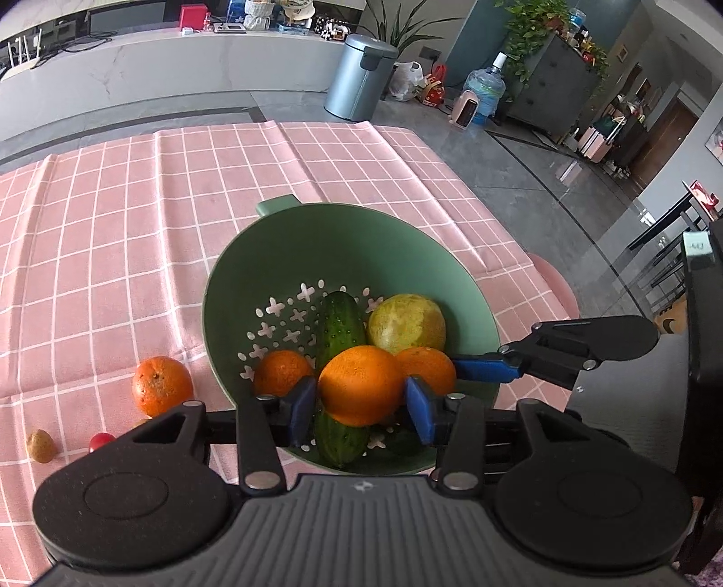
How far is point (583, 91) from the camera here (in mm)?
2161

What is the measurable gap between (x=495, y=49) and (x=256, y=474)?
283.8cm

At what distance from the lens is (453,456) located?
6.8cm

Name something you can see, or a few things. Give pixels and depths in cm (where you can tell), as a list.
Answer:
- cherry tomato [100, 440]
- yellow-green citrus [407, 323]: 23.3 cm
- green colander [353, 235]: 26.8 cm
- cucumber [339, 325]: 23.3 cm
- grey bin [359, 77]: 122.0 cm
- small orange [280, 373]: 20.2 cm

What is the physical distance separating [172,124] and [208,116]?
16.1cm

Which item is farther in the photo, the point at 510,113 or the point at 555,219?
the point at 510,113

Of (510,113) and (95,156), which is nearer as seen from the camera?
(95,156)

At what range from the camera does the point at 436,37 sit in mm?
1233

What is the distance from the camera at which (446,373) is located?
0.20m

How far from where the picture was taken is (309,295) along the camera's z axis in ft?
0.95

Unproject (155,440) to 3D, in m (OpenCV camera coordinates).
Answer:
(-0.056, 0.038, 0.073)

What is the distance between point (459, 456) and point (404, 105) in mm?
2097

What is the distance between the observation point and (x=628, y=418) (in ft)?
0.33

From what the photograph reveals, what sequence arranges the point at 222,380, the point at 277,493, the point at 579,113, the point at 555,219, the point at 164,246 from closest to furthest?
1. the point at 277,493
2. the point at 222,380
3. the point at 164,246
4. the point at 555,219
5. the point at 579,113

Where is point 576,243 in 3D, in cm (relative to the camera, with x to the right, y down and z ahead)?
(113.9, -31.8, 151.9)

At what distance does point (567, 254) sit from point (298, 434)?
5.465 ft

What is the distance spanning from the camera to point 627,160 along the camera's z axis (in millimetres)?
3570

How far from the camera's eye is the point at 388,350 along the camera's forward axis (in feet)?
0.77
